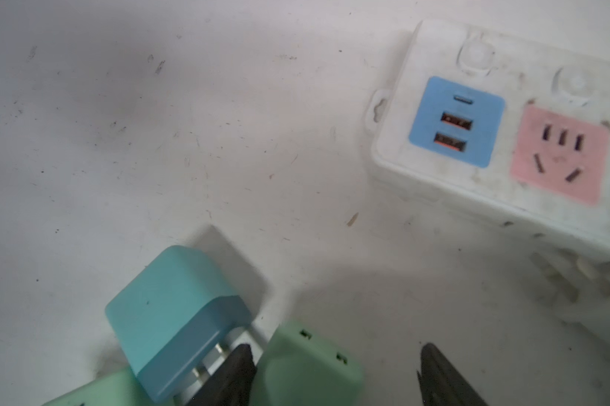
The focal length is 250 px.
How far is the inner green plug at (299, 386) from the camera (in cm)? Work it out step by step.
Real size ≈ 3.9 cm
Opposite edges: (255, 377), (357, 398)
Size in pixels = sqrt((357 - 255)^2 + (398 - 377)^2) = 104 px
Distance = focal length * real size / size in pixels = 250 * 3.9 / 104 = 9.4 cm
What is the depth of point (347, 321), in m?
0.121
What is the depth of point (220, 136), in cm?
14.8
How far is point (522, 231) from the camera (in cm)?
11.2
